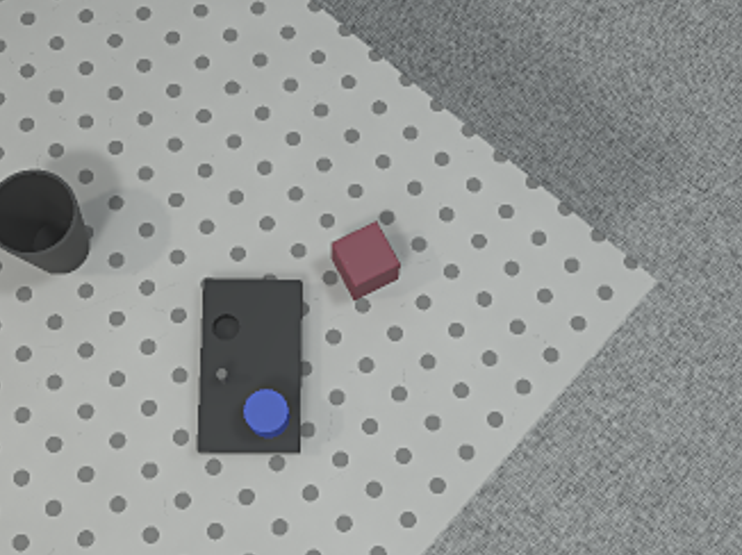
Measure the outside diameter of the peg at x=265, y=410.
Around 3 cm

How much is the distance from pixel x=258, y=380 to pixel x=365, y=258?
Around 13 cm

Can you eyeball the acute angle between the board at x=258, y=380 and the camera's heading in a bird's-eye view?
Around 5°

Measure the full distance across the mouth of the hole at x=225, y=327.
Around 2 cm

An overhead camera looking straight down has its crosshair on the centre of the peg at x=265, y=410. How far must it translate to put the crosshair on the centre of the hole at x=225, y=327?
Around 8 cm

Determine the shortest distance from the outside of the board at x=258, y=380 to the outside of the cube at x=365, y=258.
Around 3 cm

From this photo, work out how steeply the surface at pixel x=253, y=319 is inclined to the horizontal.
Around 0°

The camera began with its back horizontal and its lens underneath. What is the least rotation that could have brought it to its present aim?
Around 18°

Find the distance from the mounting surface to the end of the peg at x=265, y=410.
Around 3 cm

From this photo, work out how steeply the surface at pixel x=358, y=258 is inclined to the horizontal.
Around 1°

